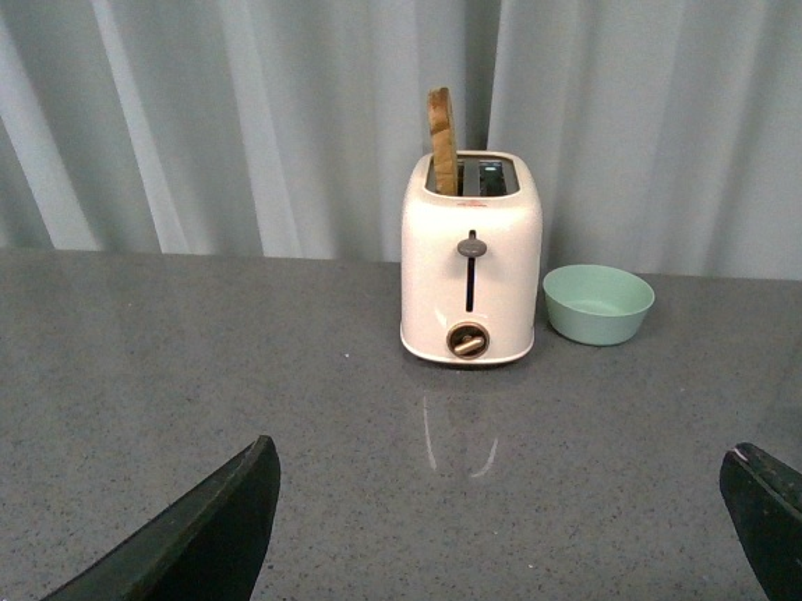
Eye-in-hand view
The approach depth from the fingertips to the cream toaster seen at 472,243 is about 35.6 centimetres.
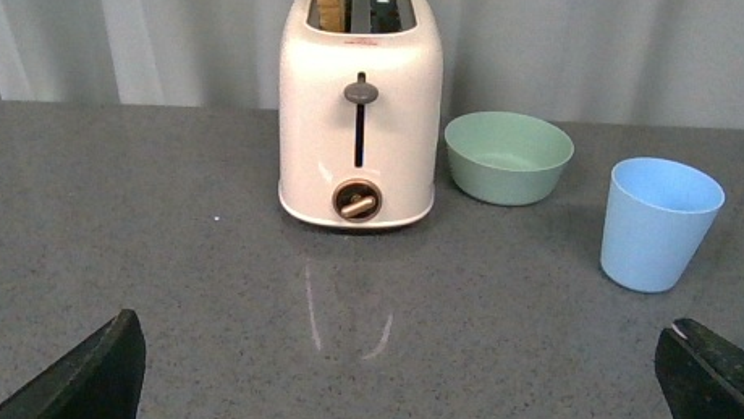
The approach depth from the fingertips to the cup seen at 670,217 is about 30.5 centimetres.
